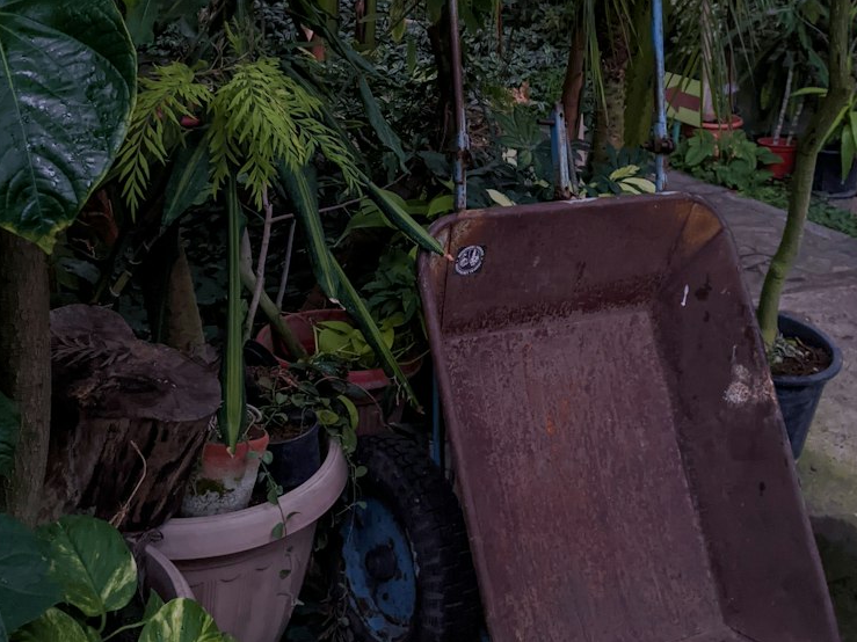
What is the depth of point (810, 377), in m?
2.09
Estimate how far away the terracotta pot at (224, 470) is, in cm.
151.5
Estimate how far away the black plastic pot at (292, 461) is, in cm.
162.1
